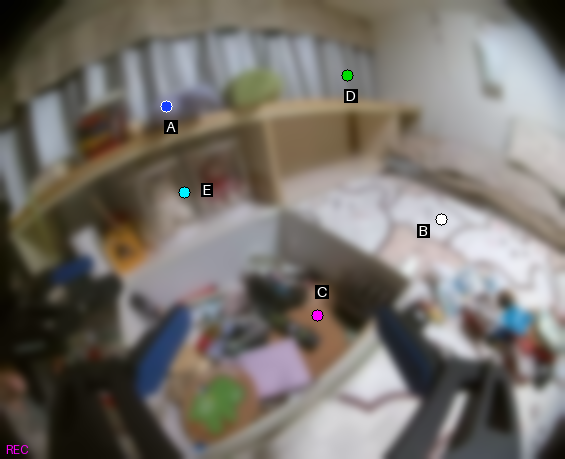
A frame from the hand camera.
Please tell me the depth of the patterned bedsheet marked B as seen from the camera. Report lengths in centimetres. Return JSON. {"value_cm": 51.7}
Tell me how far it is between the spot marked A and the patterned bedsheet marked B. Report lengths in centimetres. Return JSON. {"value_cm": 73.0}
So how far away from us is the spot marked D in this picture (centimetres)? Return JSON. {"value_cm": 88.2}
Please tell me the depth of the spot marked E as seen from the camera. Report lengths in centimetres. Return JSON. {"value_cm": 53.3}
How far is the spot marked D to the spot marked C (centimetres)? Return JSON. {"value_cm": 120.9}
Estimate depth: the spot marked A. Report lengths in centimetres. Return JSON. {"value_cm": 29.7}
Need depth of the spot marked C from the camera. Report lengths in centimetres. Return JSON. {"value_cm": 26.7}
